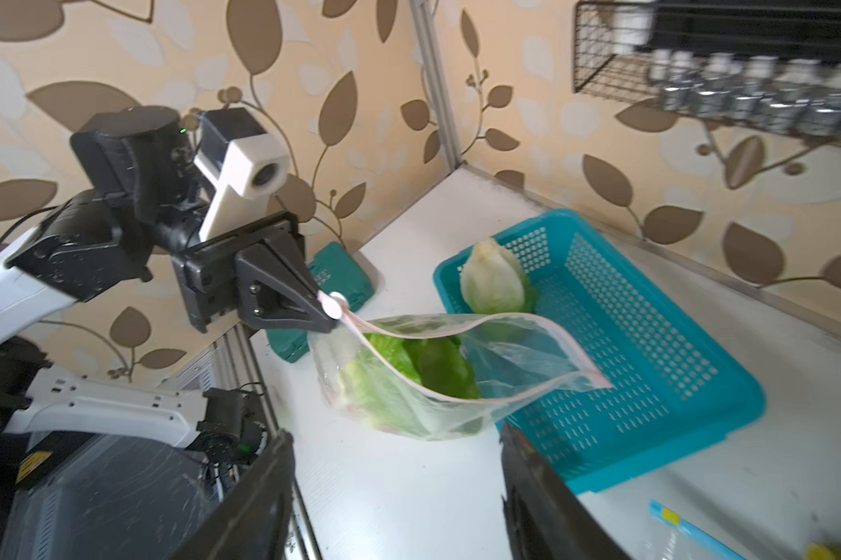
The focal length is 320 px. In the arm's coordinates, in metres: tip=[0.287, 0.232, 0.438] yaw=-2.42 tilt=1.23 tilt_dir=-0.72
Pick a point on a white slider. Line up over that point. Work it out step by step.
White slider: at (336, 302)
Where the gripper would land: (512, 553)
Error right in the image: about -0.066 m
Error up in the image: about 0.111 m
Image right, in the arm's axes = (cos(yaw), sin(yaw)) = (cos(-2.42), sin(-2.42)) = (-0.751, -0.661)
Image up, in the arm's axes = (-sin(yaw), cos(yaw)) = (0.661, -0.751)
Move = error right * image right + error up * image up = -0.066 * (-0.751, -0.661) + 0.111 * (0.661, -0.751) = (0.123, -0.040) m
Target = tip + move = (0.287, 0.232) + (0.123, -0.040) = (0.410, 0.192) m
Distance to move = sqrt(0.123^2 + (-0.040)^2) = 0.129 m
Lined up before moving (within 0.02 m)? 0.129 >= 0.02, so no
